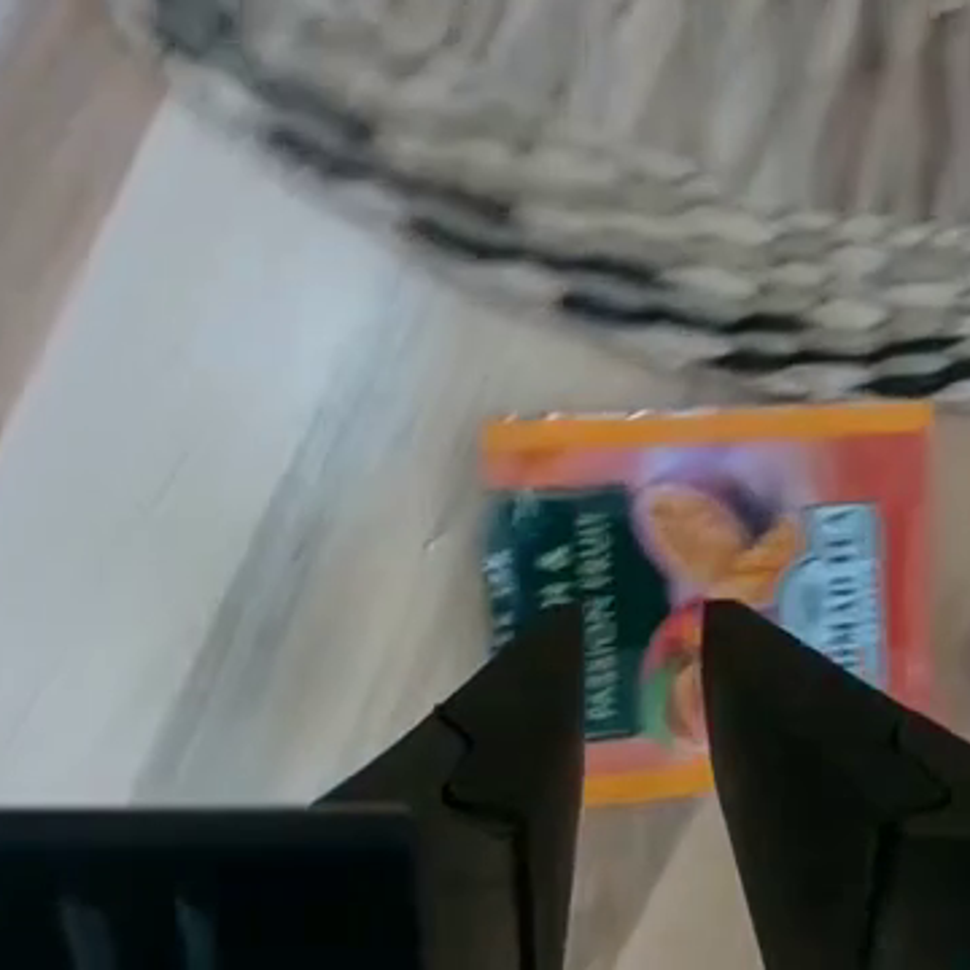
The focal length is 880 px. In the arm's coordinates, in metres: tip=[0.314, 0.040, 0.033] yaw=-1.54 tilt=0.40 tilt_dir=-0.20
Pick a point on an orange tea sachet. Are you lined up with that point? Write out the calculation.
Orange tea sachet: pixel (712, 551)
Going straight down, the gripper lands at: (610, 616)
Offset right in the image ≈ 0.017 m
Offset up in the image ≈ 0.011 m
Image right, in the arm's axes = (cos(yaw), sin(yaw)) = (cos(-1.54), sin(-1.54)) = (0.031, -1.000)
Image up, in the arm's axes = (-sin(yaw), cos(yaw)) = (1.000, 0.031)
Move = offset right * image right + offset up * image up = 0.017 * (0.031, -1.000) + 0.011 * (1.000, 0.031) = (0.012, -0.017) m
Goal = tip + move = (0.314, 0.040) + (0.012, -0.017) = (0.326, 0.023) m
Length of the move = sqrt(0.012^2 + (-0.017)^2) = 0.021 m
Lined up (within 0.02 m)? 0.021 >= 0.02, so no
